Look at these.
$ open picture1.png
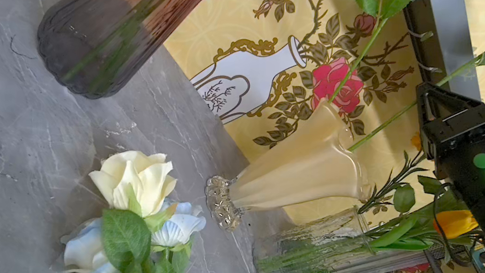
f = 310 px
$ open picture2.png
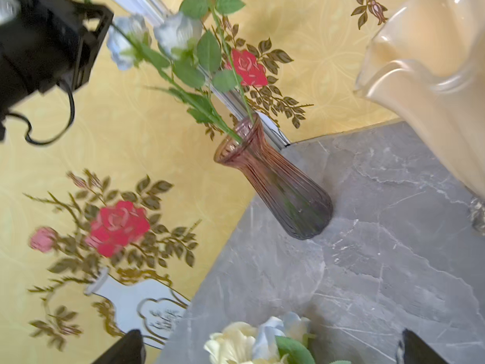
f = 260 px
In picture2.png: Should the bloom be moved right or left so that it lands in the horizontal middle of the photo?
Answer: right
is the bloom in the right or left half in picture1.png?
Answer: left
